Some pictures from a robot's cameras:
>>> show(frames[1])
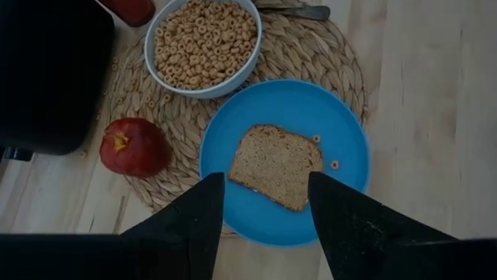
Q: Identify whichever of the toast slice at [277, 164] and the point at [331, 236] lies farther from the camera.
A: toast slice at [277, 164]
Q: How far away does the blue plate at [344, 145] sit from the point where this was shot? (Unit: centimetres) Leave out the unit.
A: 33
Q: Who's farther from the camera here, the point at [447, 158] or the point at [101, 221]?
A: point at [101, 221]
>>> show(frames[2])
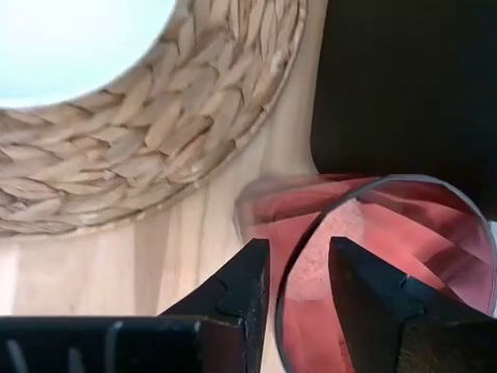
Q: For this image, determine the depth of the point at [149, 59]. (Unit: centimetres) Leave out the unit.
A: 23
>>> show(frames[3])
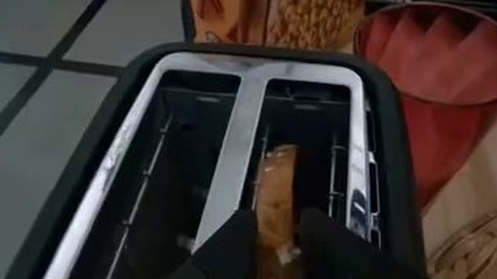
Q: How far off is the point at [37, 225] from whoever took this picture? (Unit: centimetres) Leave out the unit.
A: 14
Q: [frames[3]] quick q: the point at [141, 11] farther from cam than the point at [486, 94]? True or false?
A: True.
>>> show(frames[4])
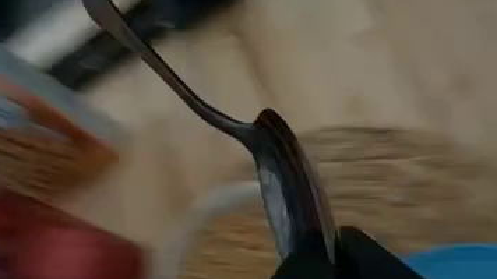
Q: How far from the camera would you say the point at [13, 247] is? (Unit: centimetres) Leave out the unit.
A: 40
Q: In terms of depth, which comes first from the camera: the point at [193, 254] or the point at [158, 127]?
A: point at [193, 254]
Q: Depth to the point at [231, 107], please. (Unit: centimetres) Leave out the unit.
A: 52
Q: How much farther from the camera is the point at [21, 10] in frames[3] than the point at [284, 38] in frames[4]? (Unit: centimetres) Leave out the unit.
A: 163
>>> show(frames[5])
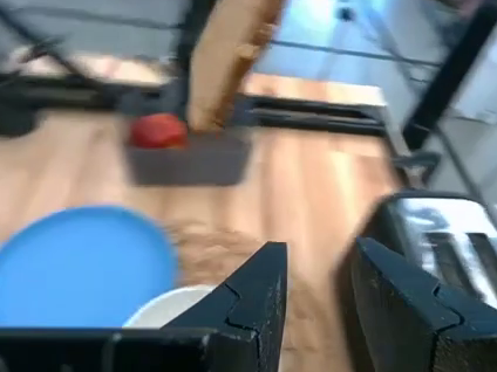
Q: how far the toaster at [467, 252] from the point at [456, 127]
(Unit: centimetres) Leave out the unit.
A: 234
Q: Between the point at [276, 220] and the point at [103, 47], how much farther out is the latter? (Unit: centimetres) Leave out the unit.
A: 180
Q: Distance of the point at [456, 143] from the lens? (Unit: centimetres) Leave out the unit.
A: 223
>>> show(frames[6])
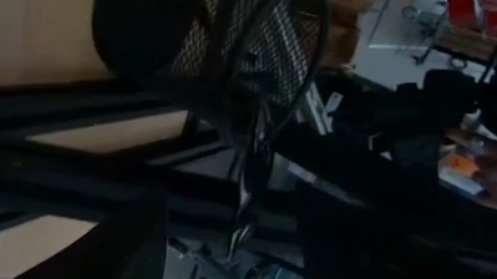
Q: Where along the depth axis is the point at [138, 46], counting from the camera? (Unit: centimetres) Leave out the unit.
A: 22
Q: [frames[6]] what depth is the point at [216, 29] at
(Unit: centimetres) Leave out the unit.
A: 21
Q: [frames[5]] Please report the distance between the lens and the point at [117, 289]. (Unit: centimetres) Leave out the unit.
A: 45
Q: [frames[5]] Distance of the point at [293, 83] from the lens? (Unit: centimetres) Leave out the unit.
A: 84
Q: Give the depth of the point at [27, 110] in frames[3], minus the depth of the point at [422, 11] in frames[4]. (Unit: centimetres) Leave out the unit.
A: 121
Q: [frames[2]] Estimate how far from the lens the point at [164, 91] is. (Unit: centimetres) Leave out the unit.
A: 23
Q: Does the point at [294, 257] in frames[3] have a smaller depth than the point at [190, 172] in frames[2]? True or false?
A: True.
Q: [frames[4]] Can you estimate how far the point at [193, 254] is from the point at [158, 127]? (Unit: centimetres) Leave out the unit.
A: 24
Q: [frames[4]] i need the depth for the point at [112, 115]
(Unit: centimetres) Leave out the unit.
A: 62
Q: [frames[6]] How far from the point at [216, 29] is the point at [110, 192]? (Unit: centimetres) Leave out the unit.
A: 10
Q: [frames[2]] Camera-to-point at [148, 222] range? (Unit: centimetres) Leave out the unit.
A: 25
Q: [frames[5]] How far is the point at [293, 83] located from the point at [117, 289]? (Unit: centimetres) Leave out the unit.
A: 58
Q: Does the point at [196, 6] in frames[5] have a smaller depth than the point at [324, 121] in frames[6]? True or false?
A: False.
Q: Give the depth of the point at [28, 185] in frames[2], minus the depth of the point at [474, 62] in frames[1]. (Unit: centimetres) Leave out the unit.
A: -13
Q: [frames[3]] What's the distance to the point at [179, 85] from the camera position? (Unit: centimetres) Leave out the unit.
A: 19
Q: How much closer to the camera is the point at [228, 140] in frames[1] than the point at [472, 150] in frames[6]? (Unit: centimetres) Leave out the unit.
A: 10
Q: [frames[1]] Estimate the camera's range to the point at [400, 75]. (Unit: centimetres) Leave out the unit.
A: 36
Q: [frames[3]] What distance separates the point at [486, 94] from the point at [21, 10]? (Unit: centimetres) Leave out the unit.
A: 238
